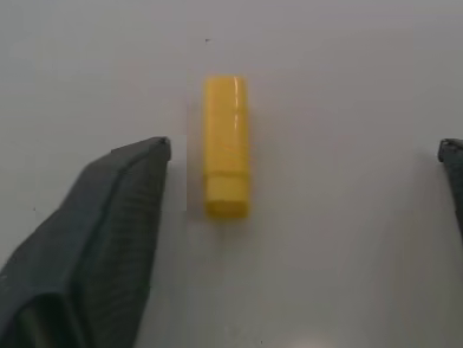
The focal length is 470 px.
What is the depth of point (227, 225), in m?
0.100
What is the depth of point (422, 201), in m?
0.102
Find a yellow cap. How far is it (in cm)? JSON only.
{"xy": [226, 145], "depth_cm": 9.2}
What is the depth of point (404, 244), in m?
0.096
